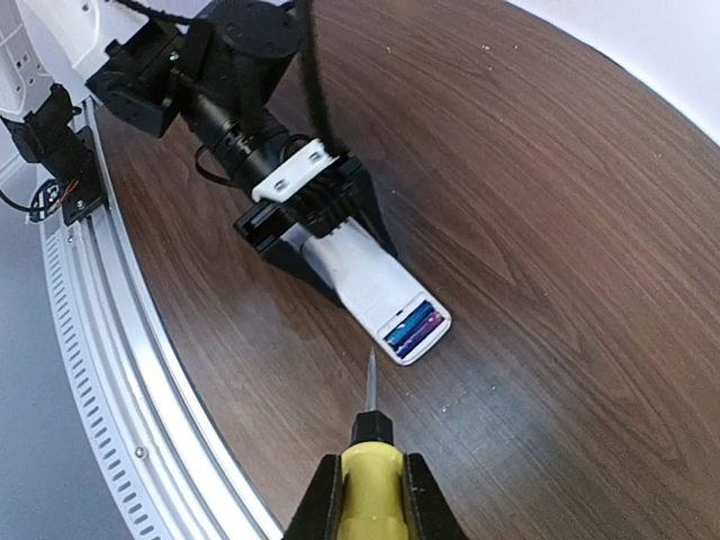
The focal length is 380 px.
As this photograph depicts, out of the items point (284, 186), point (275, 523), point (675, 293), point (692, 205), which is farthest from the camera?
point (692, 205)

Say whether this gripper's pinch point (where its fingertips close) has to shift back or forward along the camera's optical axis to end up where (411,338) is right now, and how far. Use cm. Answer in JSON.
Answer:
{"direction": "forward", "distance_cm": 18.7}

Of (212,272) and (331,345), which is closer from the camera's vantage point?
(331,345)

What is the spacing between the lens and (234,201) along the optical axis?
37.1 centimetres

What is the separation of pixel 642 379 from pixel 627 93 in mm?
396

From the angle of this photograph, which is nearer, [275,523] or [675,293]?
[275,523]

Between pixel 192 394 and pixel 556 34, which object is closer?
pixel 192 394

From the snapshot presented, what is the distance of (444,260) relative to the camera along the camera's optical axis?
322mm

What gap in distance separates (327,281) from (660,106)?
52.7 centimetres

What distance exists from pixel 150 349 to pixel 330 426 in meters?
0.181

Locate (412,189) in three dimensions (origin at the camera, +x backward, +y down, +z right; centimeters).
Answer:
(-35.7, -7.4, 4.5)

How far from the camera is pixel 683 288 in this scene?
28.7 centimetres

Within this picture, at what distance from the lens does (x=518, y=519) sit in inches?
8.85

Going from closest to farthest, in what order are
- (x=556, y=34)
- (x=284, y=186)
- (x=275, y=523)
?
(x=284, y=186) → (x=275, y=523) → (x=556, y=34)

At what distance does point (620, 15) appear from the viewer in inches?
15.78

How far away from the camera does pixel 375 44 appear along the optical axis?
47.8 centimetres

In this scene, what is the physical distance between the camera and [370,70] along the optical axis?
44.9 cm

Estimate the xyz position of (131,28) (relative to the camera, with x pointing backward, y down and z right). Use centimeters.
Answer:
(-20.0, -17.1, -16.8)

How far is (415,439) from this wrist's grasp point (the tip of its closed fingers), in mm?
186

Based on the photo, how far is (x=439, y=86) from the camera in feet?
1.394

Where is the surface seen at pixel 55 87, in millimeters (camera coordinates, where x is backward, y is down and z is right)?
(-306, -210, -360)

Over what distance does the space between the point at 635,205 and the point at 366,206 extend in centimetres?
29.3

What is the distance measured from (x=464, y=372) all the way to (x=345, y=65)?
1.327 feet

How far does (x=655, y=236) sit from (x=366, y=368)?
0.318 m

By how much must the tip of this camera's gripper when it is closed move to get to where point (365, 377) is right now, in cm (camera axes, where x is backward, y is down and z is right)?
(-19.2, 2.9, -0.2)

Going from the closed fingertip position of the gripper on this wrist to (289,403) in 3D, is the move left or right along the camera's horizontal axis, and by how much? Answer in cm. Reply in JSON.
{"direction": "left", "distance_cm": 6.0}

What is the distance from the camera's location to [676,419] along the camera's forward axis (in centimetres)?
23.7
